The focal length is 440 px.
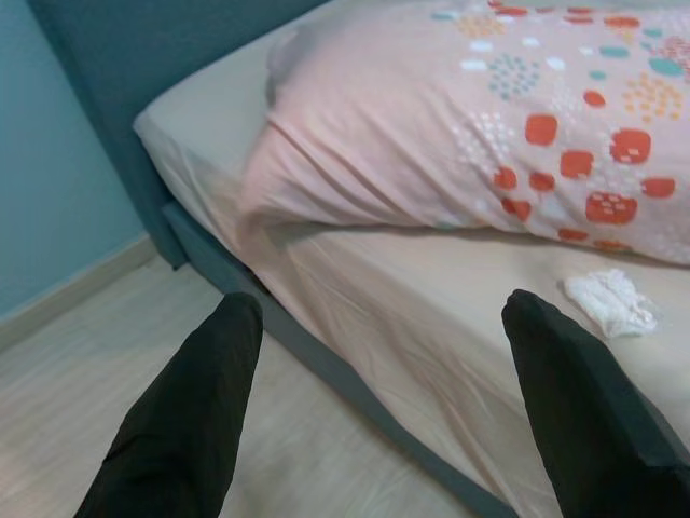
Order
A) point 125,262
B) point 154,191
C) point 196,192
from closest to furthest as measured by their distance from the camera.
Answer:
point 196,192, point 154,191, point 125,262

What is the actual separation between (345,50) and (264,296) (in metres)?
0.393

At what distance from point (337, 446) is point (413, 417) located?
0.281 m

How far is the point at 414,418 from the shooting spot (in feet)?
1.752

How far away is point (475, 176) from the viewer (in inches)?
16.36

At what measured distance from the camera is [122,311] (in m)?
0.955

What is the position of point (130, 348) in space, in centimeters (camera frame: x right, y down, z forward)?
(-44.7, 18.4, 89.7)

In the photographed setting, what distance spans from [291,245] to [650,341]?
38.5 cm

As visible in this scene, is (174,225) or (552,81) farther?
(174,225)

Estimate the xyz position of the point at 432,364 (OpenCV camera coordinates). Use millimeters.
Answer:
(88, 112, 465)

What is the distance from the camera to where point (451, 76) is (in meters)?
0.430

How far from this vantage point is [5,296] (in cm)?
84.6

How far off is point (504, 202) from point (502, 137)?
6.0 cm

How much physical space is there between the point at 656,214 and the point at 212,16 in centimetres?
76.3

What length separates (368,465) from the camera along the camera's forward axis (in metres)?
0.740

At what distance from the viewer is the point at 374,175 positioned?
1.416 feet

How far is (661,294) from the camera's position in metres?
0.433

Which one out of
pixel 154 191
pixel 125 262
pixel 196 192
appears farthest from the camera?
pixel 125 262

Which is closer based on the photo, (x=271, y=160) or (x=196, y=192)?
(x=271, y=160)

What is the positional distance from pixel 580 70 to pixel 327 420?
25.81 inches

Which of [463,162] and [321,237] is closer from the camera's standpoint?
[463,162]

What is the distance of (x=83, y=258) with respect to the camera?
0.922 meters

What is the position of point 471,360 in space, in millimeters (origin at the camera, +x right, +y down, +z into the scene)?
(118, 99, 424)
